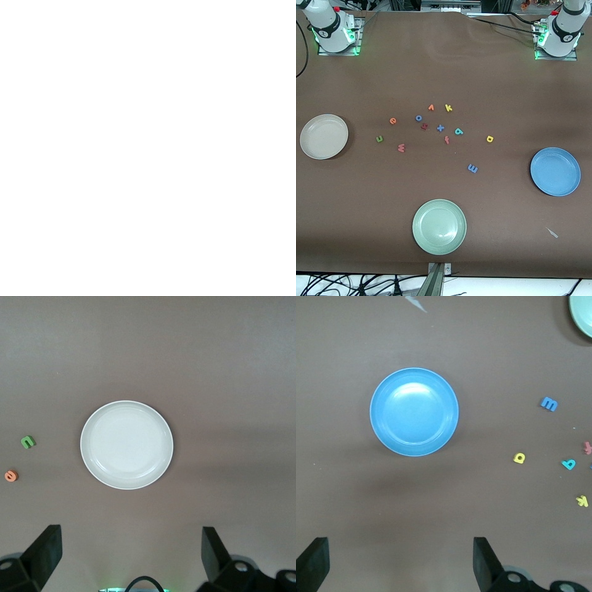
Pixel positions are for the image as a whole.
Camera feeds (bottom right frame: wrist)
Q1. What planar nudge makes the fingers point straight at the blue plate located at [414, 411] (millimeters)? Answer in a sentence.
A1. Before approaching the blue plate located at [414, 411], the arm must first move 3 mm right and 115 mm up.

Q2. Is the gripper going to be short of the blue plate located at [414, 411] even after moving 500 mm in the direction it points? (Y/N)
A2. N

